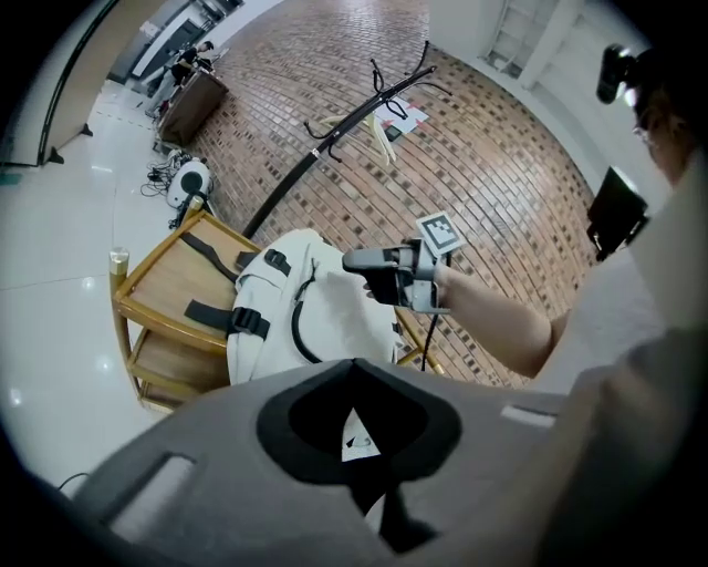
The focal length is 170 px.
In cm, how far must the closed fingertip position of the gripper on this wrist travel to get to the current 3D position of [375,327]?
26.5

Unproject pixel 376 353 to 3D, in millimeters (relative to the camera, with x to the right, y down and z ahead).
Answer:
(46, 154, 333)

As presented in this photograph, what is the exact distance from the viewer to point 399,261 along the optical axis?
0.240 m

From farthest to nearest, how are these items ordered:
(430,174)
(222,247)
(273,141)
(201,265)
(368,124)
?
(273,141) → (430,174) → (368,124) → (222,247) → (201,265)

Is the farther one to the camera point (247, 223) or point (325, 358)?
point (247, 223)

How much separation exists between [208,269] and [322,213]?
2.568 feet

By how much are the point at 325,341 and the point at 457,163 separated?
3.500 feet

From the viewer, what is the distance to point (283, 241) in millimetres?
307

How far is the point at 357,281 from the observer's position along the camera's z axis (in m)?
0.393

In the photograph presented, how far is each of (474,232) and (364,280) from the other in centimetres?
73.3

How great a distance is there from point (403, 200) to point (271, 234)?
32.86 inches

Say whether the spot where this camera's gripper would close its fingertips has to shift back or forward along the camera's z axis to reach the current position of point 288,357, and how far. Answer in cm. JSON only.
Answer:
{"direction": "forward", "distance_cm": 10.1}

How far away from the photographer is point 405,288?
247mm

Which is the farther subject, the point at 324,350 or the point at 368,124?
the point at 368,124

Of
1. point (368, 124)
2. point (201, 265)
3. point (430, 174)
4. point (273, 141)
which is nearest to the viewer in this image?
point (201, 265)

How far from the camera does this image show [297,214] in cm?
95.9

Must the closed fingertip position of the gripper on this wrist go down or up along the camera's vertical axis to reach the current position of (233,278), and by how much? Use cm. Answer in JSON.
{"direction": "up", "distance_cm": 5.7}

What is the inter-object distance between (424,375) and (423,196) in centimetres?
92.3

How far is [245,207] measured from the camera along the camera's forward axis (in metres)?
1.051

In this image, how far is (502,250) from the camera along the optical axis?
2.365ft

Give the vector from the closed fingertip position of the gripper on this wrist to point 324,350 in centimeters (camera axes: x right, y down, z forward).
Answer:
(-5.4, 5.6, 13.7)

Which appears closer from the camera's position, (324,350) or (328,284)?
(324,350)

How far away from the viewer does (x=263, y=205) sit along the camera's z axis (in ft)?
2.062

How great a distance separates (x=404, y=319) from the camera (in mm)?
562

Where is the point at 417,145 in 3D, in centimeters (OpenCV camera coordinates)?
(35.4, -75.8, 75.7)

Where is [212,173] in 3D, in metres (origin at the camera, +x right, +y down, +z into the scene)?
(-1.321, -1.001, 1.119)

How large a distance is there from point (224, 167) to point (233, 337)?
5.621ft
